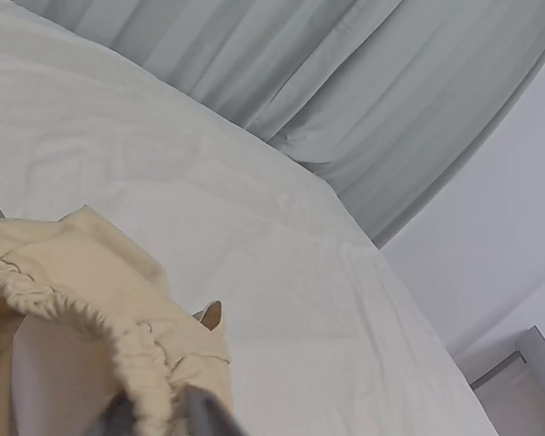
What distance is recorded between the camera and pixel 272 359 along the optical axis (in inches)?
14.12

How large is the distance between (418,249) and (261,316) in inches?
81.28

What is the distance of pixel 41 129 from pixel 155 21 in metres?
0.797

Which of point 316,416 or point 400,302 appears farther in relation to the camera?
point 400,302

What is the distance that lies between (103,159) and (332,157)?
1348mm

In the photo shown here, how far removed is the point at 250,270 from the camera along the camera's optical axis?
46.8cm

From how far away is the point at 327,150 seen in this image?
158.6 centimetres

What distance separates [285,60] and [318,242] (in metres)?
0.783

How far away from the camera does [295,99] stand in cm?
133.2

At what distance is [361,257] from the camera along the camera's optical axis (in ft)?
3.557

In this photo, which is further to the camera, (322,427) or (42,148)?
(322,427)

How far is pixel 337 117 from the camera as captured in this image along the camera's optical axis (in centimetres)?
150.7

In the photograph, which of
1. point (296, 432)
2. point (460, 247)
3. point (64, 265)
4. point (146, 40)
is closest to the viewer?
point (64, 265)

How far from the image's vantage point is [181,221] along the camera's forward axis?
0.423 metres

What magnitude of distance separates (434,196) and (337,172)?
0.856 metres

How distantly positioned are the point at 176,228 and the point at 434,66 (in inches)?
63.98

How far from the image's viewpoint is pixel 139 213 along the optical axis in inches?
14.35

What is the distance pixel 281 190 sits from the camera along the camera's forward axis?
3.134 feet

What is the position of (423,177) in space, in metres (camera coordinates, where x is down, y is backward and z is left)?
(-0.236, -2.084, -0.930)

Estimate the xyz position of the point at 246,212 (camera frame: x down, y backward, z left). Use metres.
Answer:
(-0.009, -0.621, 0.046)

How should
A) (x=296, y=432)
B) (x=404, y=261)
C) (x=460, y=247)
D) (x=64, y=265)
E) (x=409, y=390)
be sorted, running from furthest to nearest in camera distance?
(x=404, y=261) → (x=460, y=247) → (x=409, y=390) → (x=296, y=432) → (x=64, y=265)

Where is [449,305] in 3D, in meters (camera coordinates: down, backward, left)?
(0.539, -2.117, -1.148)

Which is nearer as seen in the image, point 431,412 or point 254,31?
point 431,412
